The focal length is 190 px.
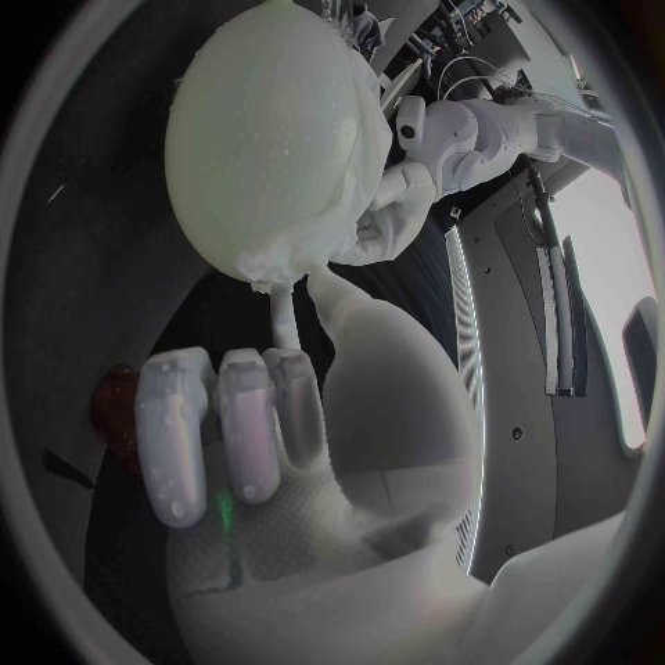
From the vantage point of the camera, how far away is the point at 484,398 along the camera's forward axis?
1.111 m

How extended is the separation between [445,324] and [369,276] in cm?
92.4

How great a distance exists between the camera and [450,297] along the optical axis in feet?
5.526

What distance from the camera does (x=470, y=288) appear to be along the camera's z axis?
1609 millimetres

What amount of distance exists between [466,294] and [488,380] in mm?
818

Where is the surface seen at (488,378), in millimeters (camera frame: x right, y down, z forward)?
(1281, 296, 1145)

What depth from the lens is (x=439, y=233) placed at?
209.0 cm

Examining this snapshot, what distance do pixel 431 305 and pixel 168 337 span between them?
1.566 meters

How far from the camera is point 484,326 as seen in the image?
1.341m

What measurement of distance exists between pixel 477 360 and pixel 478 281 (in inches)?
29.00

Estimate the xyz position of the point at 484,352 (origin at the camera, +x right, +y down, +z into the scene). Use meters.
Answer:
(1.333, 0.137, 1.256)

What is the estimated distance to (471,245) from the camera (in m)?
1.779

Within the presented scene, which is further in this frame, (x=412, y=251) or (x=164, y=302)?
(x=412, y=251)

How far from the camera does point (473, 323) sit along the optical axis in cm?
144.9

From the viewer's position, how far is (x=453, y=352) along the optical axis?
1411mm

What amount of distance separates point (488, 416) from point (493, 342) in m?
0.511

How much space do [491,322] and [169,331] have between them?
79.22 inches

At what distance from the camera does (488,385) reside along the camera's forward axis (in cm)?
112.0

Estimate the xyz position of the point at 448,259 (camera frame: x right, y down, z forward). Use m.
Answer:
(1.507, -0.726, 1.981)
